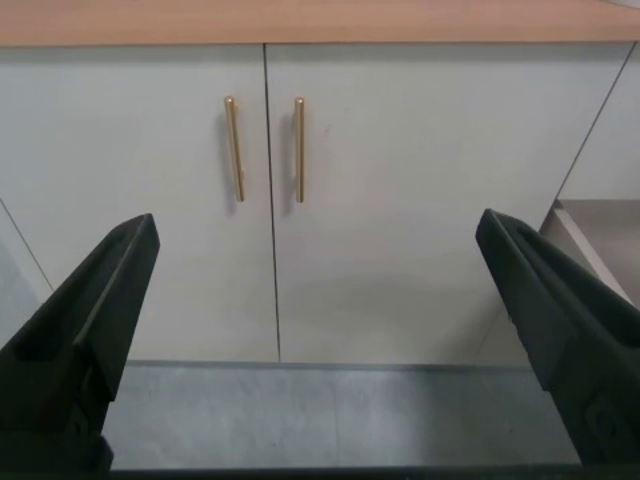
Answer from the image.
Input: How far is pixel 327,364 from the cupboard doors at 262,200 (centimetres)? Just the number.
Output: 56.6
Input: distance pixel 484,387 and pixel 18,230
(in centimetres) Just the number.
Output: 103.7
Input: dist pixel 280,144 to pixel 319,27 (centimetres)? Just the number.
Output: 15.8
